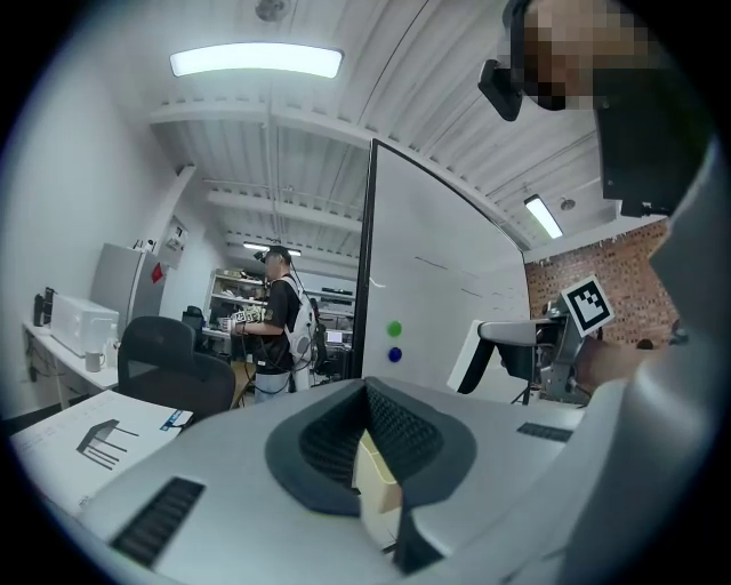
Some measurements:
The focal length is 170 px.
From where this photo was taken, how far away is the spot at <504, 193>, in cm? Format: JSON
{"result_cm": 191.7}
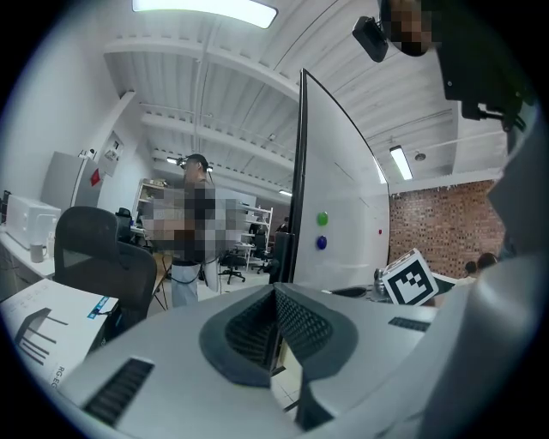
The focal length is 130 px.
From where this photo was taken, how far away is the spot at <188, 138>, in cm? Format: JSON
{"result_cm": 247.3}
